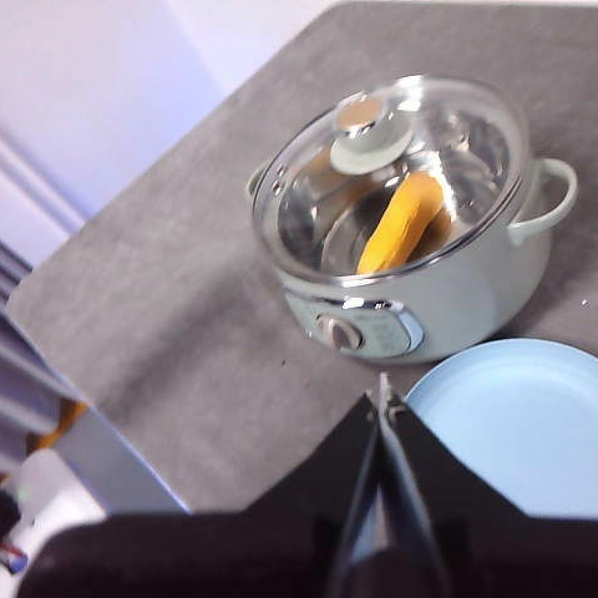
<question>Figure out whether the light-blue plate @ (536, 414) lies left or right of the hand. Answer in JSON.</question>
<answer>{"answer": "right"}</answer>
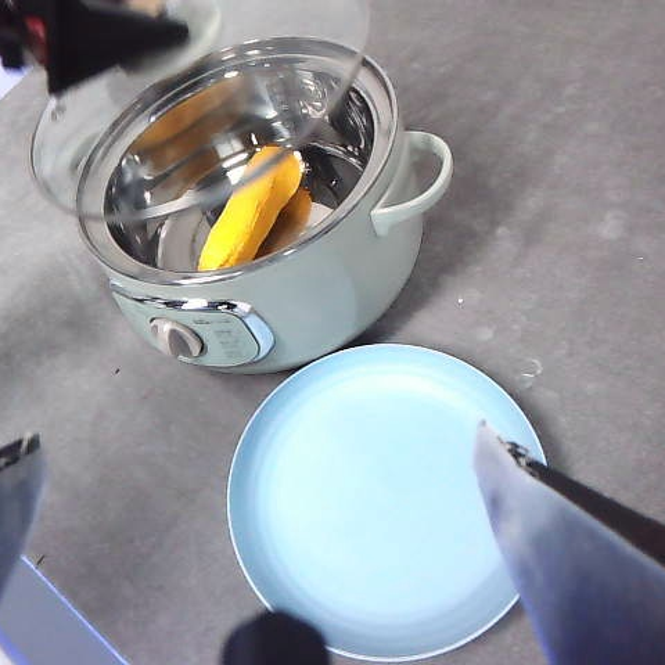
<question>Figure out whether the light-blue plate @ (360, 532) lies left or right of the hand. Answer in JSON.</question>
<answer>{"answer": "right"}</answer>
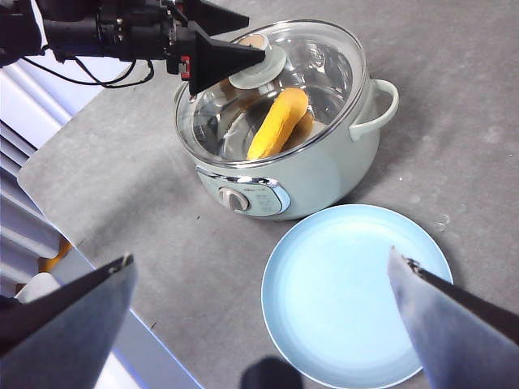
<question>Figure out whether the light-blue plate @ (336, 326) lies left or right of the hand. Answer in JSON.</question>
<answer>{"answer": "right"}</answer>
